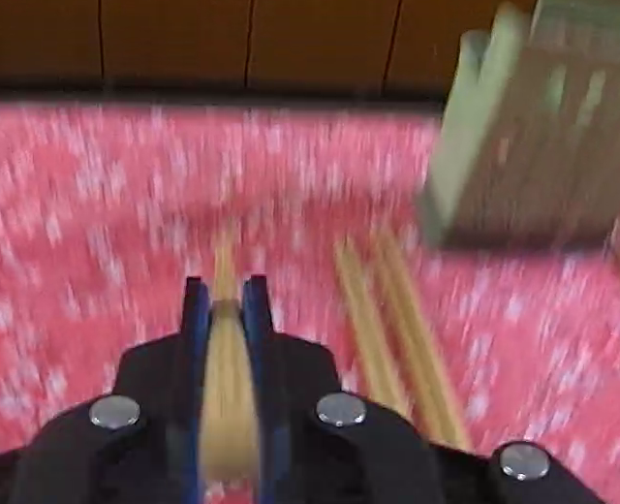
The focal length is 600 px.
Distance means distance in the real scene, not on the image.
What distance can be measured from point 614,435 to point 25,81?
1.562 m

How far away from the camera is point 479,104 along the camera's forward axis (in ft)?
0.919

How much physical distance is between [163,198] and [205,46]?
1211mm

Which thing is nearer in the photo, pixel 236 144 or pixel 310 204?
pixel 310 204

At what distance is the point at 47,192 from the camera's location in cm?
31.9

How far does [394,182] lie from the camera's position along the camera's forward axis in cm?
37.7

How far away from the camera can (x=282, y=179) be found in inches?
14.19

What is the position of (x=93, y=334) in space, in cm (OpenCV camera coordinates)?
(-9.8, 4.0, 26.0)

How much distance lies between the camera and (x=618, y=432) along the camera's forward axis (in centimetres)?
26.3

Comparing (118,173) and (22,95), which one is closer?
(118,173)

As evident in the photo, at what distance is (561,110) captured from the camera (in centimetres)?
27.0

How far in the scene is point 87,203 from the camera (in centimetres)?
31.8

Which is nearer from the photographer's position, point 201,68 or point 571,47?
point 571,47

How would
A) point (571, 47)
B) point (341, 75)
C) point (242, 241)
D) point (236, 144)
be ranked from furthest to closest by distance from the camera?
point (341, 75)
point (236, 144)
point (242, 241)
point (571, 47)

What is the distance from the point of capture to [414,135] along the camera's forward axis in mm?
417

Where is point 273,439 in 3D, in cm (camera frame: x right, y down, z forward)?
(-0.4, 2.6, 7.8)

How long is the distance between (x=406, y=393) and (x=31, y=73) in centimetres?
146.7

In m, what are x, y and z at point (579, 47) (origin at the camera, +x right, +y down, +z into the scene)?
(0.126, -0.087, 0.240)

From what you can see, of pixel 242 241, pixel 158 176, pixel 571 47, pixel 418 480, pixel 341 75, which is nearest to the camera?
pixel 418 480

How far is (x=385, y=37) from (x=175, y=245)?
1326 millimetres

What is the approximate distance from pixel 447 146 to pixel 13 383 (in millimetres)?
251

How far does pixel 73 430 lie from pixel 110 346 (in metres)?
0.195

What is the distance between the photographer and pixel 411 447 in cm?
7.4
